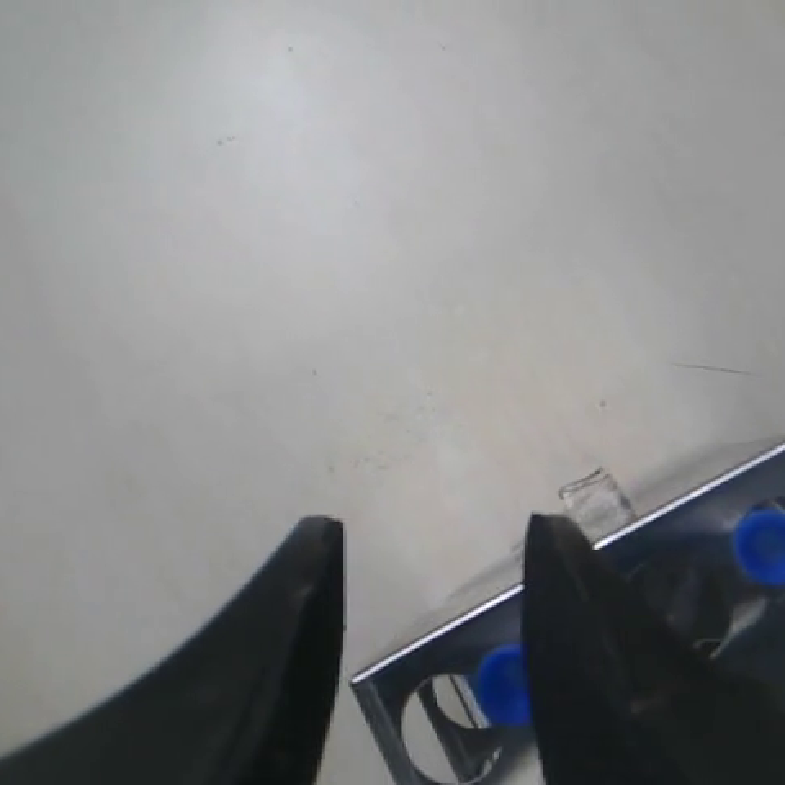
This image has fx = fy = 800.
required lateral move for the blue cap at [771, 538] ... right
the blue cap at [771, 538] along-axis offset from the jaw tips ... 0.4 in
